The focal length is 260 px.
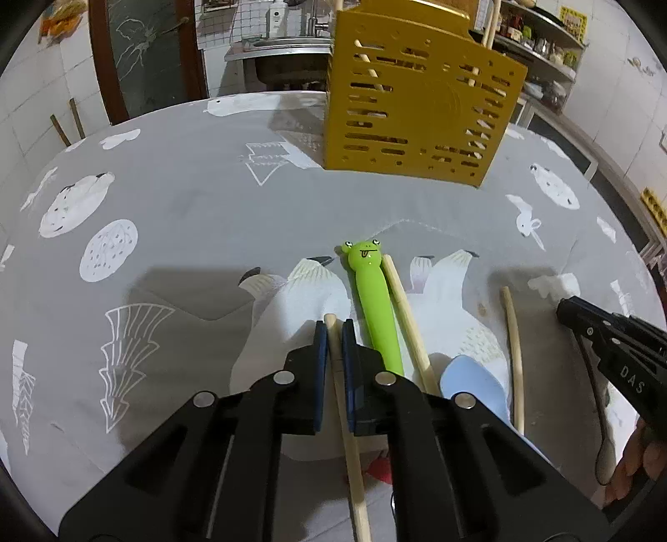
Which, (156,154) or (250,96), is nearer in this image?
(156,154)

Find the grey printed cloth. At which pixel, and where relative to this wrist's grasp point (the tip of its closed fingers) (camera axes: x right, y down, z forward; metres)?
(187, 216), offset (-0.103, -0.070, 0.029)

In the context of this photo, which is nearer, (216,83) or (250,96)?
(250,96)

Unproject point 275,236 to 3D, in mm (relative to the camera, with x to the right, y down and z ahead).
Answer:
(-36, -18, 156)

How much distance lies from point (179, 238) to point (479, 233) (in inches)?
8.46

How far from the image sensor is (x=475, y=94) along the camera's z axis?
139mm

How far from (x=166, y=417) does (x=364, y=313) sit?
11.5 cm

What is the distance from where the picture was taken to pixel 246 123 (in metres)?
0.236

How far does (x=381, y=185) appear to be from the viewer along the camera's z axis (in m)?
0.192

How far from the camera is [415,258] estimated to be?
0.154 metres

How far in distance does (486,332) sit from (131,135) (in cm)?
43.3

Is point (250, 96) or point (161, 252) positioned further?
point (250, 96)

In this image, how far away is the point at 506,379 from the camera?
0.111 m

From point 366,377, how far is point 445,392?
0.157 feet

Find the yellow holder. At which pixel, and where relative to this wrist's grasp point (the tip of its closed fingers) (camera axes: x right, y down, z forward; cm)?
(421, 109), offset (6.4, -14.9, 2.5)

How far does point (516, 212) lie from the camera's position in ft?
0.643

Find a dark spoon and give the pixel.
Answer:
[601, 420]

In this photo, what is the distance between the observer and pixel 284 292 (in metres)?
0.135

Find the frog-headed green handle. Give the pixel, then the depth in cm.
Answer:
[372, 309], 12.6 cm

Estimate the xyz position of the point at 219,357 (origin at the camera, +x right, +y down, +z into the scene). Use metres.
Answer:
(-0.056, 0.045, 0.112)

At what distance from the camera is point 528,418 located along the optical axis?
0.097 meters

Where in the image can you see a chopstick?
(347, 420)

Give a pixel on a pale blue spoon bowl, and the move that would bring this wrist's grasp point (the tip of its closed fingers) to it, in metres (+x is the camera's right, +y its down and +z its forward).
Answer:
[474, 387], offset (0.067, 0.023, -0.032)
